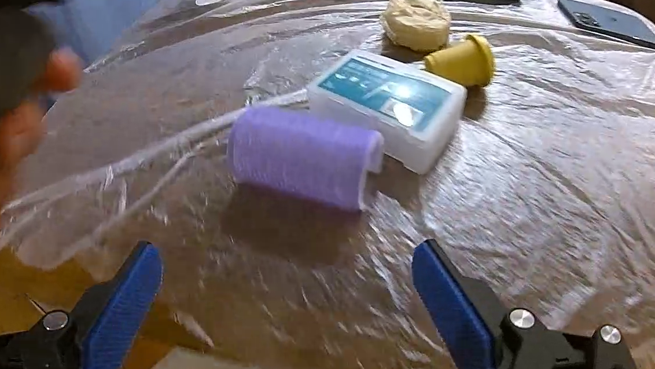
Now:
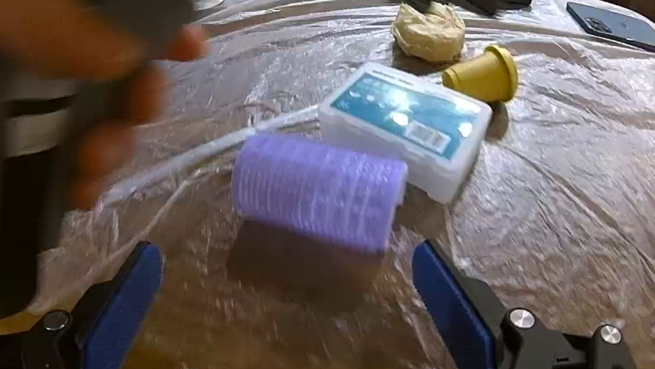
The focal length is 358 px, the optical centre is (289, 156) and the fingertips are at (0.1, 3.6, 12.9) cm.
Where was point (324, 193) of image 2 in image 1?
[308, 162]
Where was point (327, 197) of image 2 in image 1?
[310, 165]
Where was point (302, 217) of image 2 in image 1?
[288, 181]
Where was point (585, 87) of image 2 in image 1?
[567, 75]
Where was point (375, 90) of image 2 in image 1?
[358, 72]
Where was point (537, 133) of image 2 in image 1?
[513, 115]
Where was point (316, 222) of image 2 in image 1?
[300, 186]
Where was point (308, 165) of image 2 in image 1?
[294, 138]
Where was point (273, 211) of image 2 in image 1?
[263, 176]
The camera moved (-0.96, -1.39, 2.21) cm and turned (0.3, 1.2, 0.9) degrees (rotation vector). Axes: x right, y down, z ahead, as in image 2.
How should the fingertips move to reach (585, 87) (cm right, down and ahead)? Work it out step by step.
Same point in image 1: (567, 75)
Lens distortion: too large to triangulate
Estimated depth ≈ 20.0 cm
Right of the camera ≈ 22.6 cm
Down from the camera ≈ -5.3 cm
Offset = (right, down, depth) - fingertips = (22.6, -5.3, 20.0) - (0.1, 3.6, 12.9) = (22.5, -8.9, 7.1) cm
If I closed now, would that point be between the fingertips? no
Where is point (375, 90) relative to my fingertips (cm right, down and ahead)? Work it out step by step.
Same point in image 1: (358, 72)
Lens distortion: small
With the camera's turn undone = (358, 72) rotated by (-0.3, -1.2, -0.9) degrees = (349, 73)
Shift in x = 349 - 375 = -26 px
Pixels from centre = 349 - 289 = 60 px
Depth = (focal length * move right - pixels from centre * move ahead) / shift = (358 * (-0.96) - 60 * 2.21) / (-26) = (-343.68 - 132.6) / (-26) = -476.28 / (-26) = 18.3 cm
Right of the camera ≈ 4.5 cm
Down from the camera ≈ -3.5 cm
Offset = (right, down, depth) - fingertips = (4.5, -3.5, 18.3) - (0.1, 3.6, 12.9) = (4.4, -7.1, 5.4) cm
If I closed now, would that point be between the fingertips? no
